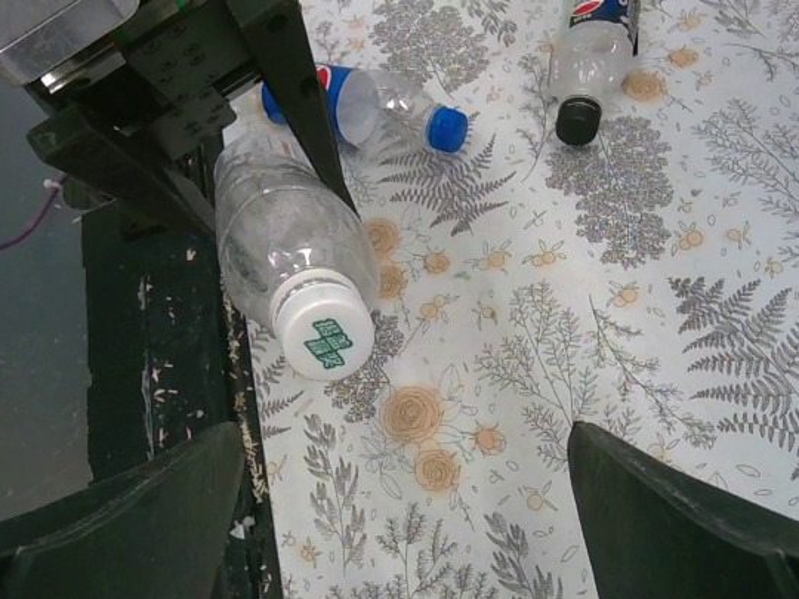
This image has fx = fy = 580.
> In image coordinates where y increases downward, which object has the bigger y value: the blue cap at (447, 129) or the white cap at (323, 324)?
the white cap
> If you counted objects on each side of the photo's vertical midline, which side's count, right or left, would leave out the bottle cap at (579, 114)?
left
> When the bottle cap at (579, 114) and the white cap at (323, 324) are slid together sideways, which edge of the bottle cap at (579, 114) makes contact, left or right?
left
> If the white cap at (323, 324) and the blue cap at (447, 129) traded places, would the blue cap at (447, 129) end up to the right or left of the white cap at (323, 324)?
left
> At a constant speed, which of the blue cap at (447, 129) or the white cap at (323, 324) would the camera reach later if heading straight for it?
the blue cap
